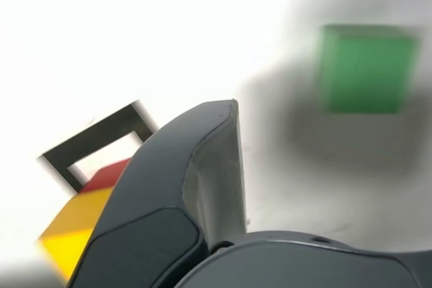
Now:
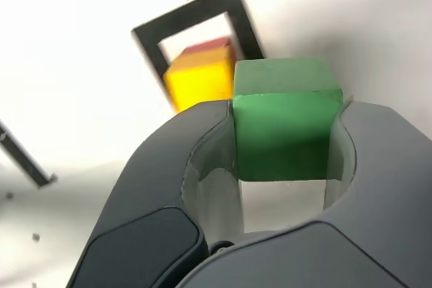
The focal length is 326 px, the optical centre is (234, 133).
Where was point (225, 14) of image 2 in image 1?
[132, 133]
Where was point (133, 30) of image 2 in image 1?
[42, 155]
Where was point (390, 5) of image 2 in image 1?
[318, 107]
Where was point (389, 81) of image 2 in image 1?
[337, 184]
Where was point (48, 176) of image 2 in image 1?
out of view
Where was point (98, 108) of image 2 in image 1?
[29, 228]
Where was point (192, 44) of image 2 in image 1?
[106, 165]
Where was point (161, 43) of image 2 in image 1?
[72, 166]
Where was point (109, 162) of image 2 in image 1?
[53, 275]
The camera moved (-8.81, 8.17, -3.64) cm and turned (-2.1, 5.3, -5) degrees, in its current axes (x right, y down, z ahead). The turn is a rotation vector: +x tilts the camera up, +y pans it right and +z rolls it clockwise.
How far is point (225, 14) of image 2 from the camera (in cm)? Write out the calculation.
Same point in image 1: (132, 133)
Lens distortion: small
With the camera's turn undone = (132, 133) rotated by (2.1, -5.3, 5) degrees = (99, 110)
Parallax in x = 99 - 225 = -126 px
Pixels from centre = 99 - 234 = -135 px
Depth = (focal length * move right - pixels from centre * move ahead) / parallax = (326 * (-8.81) - (-135) * (-3.64)) / (-126) = (-2872.06 - 491.4) / (-126) = -3363.46 / (-126) = 26.7 cm
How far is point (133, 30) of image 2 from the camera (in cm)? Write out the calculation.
Same point in image 1: (42, 155)
Lens distortion: small
With the camera's turn undone = (42, 155) rotated by (2.1, -5.3, 5) degrees = (-2, 125)
Parallax in x = -2 - 133 = -135 px
Pixels from centre = -2 - 234 = -236 px
Depth = (focal length * move right - pixels from centre * move ahead) / parallax = (326 * (-8.81) - (-236) * (-3.64)) / (-135) = (-2872.06 - 859.04) / (-135) = -3731.1 / (-135) = 27.6 cm
